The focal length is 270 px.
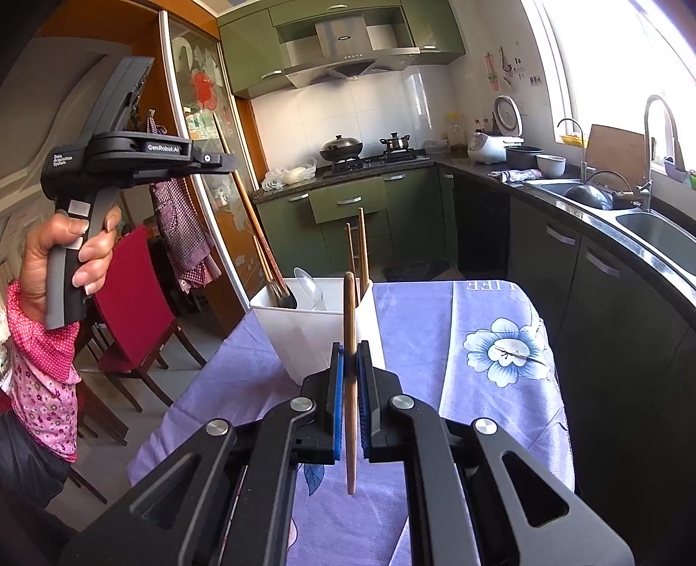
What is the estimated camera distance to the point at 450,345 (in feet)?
1.256

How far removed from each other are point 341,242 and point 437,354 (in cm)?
157.2

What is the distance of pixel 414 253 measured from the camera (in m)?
1.933

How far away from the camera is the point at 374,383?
92mm

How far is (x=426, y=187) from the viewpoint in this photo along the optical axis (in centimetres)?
165.9

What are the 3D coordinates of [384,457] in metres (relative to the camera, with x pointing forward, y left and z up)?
(0.067, -0.011, -0.050)

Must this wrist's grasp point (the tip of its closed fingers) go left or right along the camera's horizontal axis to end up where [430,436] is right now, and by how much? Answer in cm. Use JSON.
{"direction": "right", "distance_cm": 2.2}

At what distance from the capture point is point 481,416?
0.894 feet

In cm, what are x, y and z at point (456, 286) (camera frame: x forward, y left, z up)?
(51.2, -22.5, 0.2)

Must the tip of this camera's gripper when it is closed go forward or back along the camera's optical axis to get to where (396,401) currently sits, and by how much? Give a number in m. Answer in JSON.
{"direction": "back", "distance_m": 0.050}

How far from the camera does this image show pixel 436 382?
338 millimetres

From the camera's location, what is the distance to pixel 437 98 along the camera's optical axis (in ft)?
5.861

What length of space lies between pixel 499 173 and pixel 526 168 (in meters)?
0.192

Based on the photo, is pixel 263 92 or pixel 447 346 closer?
pixel 447 346

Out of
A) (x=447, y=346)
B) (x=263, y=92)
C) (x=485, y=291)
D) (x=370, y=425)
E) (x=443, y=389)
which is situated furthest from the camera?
(x=263, y=92)

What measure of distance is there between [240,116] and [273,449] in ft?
7.258

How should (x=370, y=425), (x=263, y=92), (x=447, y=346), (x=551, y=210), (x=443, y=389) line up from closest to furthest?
1. (x=370, y=425)
2. (x=443, y=389)
3. (x=447, y=346)
4. (x=551, y=210)
5. (x=263, y=92)

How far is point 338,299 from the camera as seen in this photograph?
31.8cm

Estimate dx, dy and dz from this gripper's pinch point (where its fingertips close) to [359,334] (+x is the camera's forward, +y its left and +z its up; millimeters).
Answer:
(141, -13, -11)

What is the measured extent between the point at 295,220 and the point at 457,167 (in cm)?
110.3

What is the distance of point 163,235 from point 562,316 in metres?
1.779

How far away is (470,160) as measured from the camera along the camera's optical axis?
4.643 ft

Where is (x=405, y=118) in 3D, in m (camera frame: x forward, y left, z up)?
(1.897, -0.501, 1.422)

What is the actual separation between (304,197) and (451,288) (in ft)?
4.650

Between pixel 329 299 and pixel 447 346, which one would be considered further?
pixel 447 346

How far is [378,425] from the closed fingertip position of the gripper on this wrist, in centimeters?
5.7

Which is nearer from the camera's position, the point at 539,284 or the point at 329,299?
the point at 329,299
